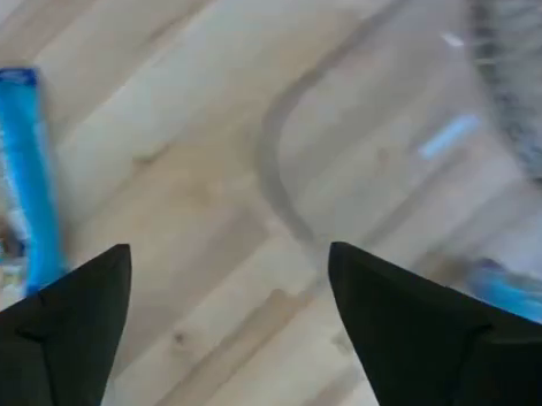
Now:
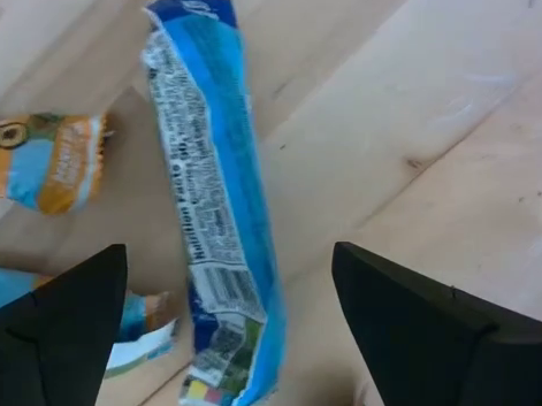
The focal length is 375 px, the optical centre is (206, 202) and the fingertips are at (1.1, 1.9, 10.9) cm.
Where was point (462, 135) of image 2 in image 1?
[165, 147]
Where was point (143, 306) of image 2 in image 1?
out of view
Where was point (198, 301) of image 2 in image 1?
[18, 232]
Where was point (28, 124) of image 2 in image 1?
out of view
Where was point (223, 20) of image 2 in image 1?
[27, 83]
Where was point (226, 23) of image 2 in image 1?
[25, 86]
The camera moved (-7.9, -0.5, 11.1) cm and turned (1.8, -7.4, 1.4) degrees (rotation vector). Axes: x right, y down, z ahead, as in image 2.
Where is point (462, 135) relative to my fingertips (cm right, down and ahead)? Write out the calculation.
In image 1: (165, 147)
Lens distortion: small
Corrected for the turn = (165, 147) rotated by (-1.8, 7.4, -1.4) degrees = (212, 160)
Parallax in x = 212 - 462 = -250 px
Pixels from centre = 212 - 206 = 6 px
Depth = (focal length · move right - pixels from centre · move ahead) / parallax = (375 · (-7.9) - 6 · 11.1) / (-250) = (-2962.5 - 66.6) / (-250) = -3029.1 / (-250) = 12.1 cm
Right of the camera = (x - centre x) · depth / focal length = (462 - 206) · 12.1 / 375 = 8.3 cm
Down from the camera = (y - centre y) · depth / focal length = (135 - 202) · 12.1 / 375 = -2.2 cm
From the fingertips = (right, down, depth) - fingertips = (8.3, -2.2, 12.1) - (1.1, 1.9, 10.9) = (7.2, -4.1, 1.2) cm
Between the fingers? no
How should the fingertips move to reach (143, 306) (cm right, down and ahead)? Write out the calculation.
In image 1: out of view, so can't triangulate
Depth by eye ≈ 12.1 cm
Right of the camera = (x - centre x) · depth / focal length = (143 - 206) · 12.1 / 375 = -2.0 cm
Down from the camera = (y - centre y) · depth / focal length = (306 - 202) · 12.1 / 375 = 3.4 cm
From the fingertips = (right, down, depth) - fingertips = (-2.0, 3.4, 12.1) - (1.1, 1.9, 10.9) = (-3.1, 1.5, 1.2) cm
Between the fingers? no
